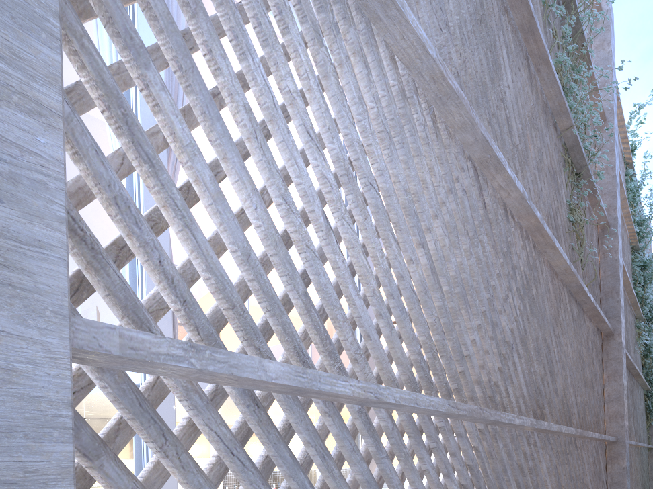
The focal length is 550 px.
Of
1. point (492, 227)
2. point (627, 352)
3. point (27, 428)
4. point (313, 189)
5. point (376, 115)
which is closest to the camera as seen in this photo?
point (27, 428)

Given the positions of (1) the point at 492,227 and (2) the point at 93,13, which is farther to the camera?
(1) the point at 492,227

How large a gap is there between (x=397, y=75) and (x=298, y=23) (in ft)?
11.0

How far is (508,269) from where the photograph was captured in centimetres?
212

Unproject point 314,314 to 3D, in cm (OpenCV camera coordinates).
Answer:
(-2, 11, 99)

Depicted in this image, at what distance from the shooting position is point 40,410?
399 millimetres

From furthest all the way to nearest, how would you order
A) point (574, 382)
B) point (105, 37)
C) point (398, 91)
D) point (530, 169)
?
point (105, 37)
point (574, 382)
point (530, 169)
point (398, 91)

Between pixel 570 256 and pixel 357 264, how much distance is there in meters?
2.50

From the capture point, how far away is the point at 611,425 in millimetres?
3870

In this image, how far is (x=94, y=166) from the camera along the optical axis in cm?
69

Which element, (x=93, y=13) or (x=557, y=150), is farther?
(x=557, y=150)

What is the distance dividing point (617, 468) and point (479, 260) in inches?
114

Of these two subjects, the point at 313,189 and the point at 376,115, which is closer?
the point at 313,189

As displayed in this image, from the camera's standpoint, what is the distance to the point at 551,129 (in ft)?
10.5

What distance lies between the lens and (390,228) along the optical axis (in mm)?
1318

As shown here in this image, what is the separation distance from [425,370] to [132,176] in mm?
2364

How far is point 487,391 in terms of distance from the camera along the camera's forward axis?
1777mm

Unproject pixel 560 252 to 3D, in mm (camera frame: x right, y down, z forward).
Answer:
(1023, 37, 2579)

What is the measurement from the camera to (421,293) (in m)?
1.44

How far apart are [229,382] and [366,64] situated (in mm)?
864

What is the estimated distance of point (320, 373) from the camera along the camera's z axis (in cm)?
81

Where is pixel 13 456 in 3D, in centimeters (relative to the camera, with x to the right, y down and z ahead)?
(-22, 14, 37)

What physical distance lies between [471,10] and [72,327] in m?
1.95
